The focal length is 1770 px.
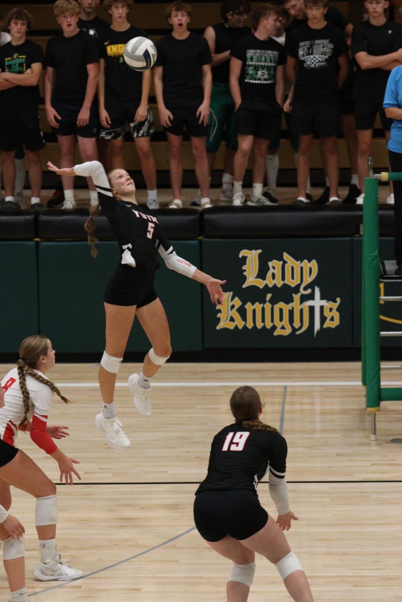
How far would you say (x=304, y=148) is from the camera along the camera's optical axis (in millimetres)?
19250

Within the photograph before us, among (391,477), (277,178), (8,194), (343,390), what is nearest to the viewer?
(391,477)

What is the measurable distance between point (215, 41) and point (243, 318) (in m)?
3.46

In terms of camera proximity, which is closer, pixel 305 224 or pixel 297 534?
pixel 297 534

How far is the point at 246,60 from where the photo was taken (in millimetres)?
19141

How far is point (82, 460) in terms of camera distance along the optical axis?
43.3 ft

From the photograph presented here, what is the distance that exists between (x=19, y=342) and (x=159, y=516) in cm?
803

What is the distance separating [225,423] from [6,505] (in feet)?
17.9

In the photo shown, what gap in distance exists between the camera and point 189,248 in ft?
61.1

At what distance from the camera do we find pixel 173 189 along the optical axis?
1975 cm

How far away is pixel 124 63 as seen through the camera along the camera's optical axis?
1905 cm

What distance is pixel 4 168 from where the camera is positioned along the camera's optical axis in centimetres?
1984

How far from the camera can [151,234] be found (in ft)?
40.3

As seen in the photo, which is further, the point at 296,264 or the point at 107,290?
the point at 296,264

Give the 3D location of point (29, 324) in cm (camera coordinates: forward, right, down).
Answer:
(1889, -182, 25)

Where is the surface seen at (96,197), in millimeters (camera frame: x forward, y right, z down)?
(19437, -1150, -1133)

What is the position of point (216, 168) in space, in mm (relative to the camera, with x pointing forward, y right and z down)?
(24172, 216, -1814)

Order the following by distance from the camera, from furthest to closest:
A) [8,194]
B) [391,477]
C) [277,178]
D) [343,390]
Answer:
[277,178] → [8,194] → [343,390] → [391,477]

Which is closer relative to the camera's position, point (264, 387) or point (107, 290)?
point (107, 290)

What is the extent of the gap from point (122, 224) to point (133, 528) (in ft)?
7.60

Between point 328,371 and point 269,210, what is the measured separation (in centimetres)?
181

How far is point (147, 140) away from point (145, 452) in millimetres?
6428

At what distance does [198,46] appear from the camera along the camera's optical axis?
19.0 m
